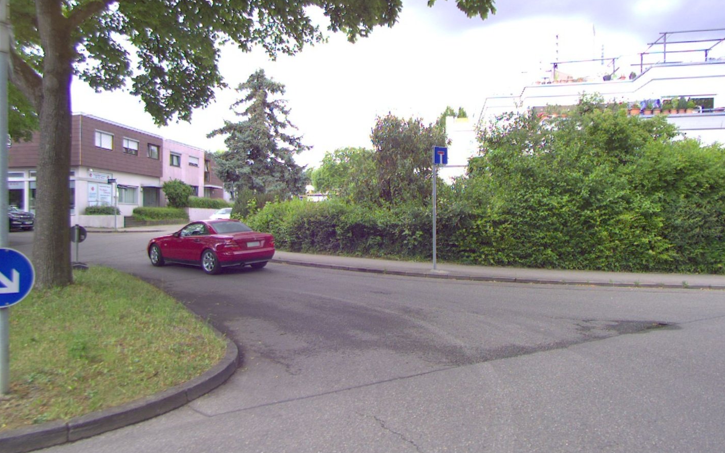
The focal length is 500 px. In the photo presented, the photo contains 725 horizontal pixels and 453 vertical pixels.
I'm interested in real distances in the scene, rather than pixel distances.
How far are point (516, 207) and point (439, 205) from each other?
6.73ft

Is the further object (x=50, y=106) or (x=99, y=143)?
(x=99, y=143)

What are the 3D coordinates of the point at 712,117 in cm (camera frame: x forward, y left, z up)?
(2122, -1413, 425)

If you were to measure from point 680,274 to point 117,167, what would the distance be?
34.9 m

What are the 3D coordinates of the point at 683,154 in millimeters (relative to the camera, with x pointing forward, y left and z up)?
(13676, -8371, 1823)

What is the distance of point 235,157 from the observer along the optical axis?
916 inches

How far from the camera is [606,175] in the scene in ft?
46.3

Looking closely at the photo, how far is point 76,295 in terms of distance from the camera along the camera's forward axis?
6709 millimetres

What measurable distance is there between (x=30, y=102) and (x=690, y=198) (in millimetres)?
14974

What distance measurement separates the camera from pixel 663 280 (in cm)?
1147

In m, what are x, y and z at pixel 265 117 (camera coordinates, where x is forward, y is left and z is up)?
(25.00, 4.88, 5.26)

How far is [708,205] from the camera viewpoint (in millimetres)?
13645

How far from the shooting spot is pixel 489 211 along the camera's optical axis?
13629mm

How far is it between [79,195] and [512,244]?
94.8 feet

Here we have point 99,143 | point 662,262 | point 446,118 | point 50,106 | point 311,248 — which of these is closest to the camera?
point 50,106

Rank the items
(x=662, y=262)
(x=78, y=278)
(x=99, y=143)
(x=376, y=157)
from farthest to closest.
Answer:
(x=99, y=143) > (x=376, y=157) > (x=662, y=262) > (x=78, y=278)

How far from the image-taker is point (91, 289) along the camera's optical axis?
7.23m

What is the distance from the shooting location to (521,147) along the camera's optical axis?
45.2ft

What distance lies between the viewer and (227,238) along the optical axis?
38.1 feet

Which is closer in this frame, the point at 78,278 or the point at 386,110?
the point at 78,278

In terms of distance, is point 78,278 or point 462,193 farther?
point 462,193

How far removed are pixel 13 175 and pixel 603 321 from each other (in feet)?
121

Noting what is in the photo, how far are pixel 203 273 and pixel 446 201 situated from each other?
6684 millimetres
